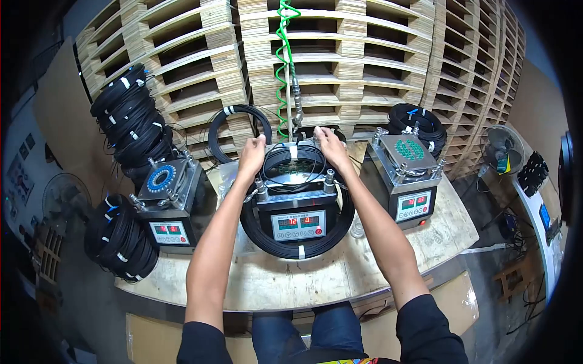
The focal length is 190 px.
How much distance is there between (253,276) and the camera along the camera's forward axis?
553 mm

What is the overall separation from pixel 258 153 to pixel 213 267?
0.276 metres

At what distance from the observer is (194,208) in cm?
67.3

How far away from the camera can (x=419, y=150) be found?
50.2 cm

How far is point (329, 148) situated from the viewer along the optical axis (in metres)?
0.434

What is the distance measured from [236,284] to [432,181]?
0.739 m

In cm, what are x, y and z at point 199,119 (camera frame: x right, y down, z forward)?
(-47.8, -32.2, 88.5)

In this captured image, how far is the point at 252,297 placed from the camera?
504 millimetres

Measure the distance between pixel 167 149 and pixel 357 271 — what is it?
93.3 cm

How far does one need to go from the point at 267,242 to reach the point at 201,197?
1.217 ft

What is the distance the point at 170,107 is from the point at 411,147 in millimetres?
1129

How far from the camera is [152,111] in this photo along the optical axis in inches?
25.57

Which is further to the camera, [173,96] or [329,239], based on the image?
[173,96]

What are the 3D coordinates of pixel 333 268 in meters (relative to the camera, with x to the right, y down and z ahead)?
(0.149, 0.299, 0.557)

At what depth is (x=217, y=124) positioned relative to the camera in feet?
2.865

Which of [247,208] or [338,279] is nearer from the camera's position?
[247,208]

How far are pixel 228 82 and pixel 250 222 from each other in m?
0.677

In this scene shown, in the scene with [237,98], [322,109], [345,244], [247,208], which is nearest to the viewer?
[247,208]

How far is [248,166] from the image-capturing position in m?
0.410

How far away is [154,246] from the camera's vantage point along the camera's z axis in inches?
21.85

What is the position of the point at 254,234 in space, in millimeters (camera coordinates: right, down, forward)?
(-90, 148, 473)

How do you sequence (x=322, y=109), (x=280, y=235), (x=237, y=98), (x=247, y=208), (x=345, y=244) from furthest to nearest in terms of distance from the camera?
(x=322, y=109) → (x=237, y=98) → (x=345, y=244) → (x=280, y=235) → (x=247, y=208)
